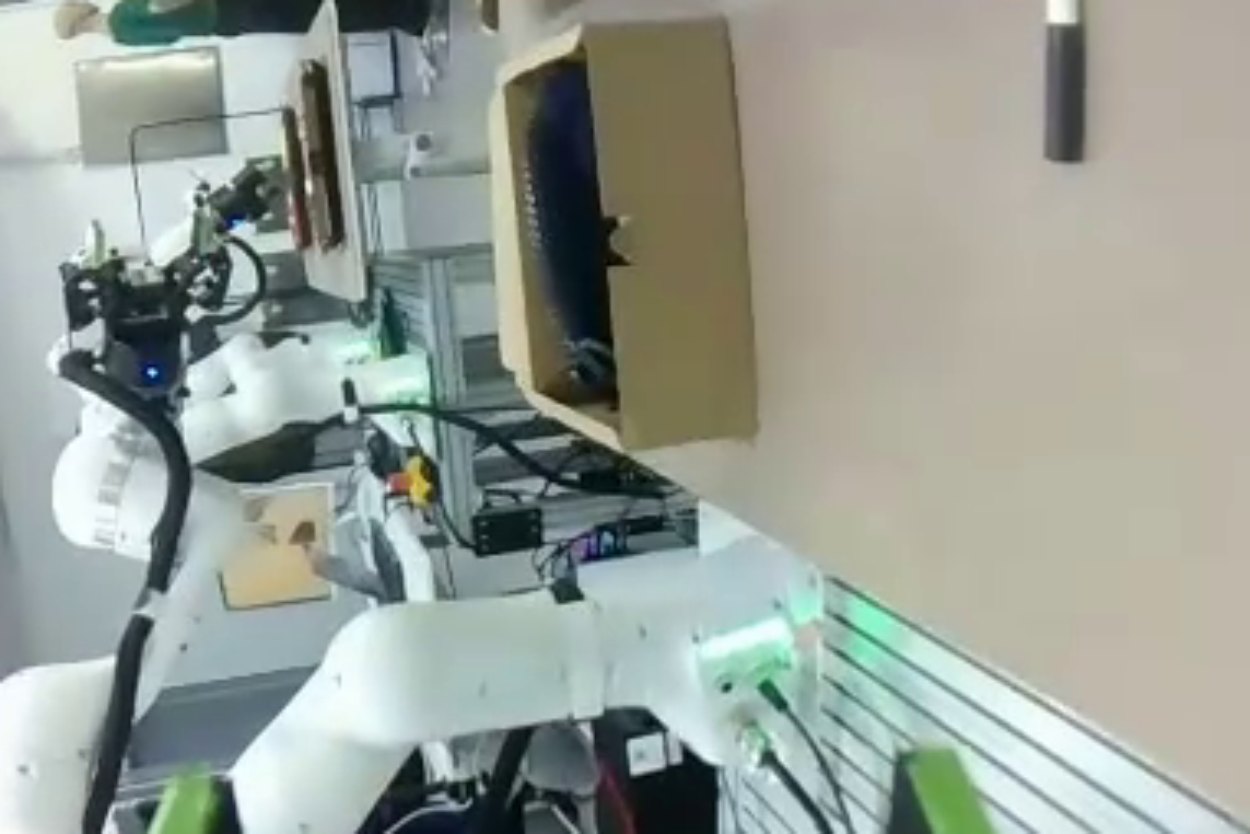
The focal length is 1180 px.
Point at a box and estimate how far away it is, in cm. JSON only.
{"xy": [664, 77], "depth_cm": 62.0}
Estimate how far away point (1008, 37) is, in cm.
40.2
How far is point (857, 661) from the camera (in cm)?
87.6
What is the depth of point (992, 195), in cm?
43.1
